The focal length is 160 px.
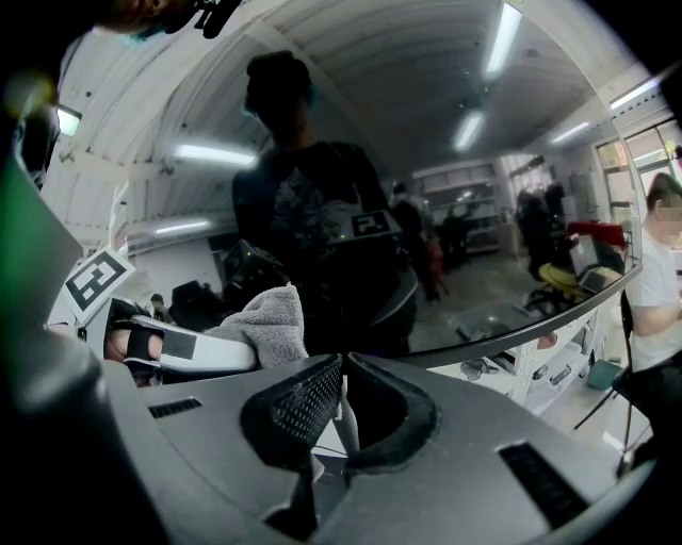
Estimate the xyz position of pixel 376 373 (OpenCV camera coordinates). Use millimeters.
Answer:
(17, 52, 77)

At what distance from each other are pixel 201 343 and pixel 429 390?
14.7cm

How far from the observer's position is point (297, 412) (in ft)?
0.20

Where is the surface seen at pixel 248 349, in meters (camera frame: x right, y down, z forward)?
(-0.080, 0.063, 0.116)

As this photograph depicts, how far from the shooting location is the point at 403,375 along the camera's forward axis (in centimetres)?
7.0

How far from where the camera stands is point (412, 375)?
69 mm

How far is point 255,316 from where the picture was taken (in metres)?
0.12

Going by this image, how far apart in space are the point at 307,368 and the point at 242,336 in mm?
79

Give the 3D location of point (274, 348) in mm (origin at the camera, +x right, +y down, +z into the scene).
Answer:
(-57, 61, 118)

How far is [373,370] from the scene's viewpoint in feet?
0.26

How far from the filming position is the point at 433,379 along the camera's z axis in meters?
0.06

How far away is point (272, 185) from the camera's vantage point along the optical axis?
1.218 feet

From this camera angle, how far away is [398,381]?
0.07 meters

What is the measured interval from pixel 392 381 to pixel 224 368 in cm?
12.1

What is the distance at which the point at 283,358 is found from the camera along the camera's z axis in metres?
0.12
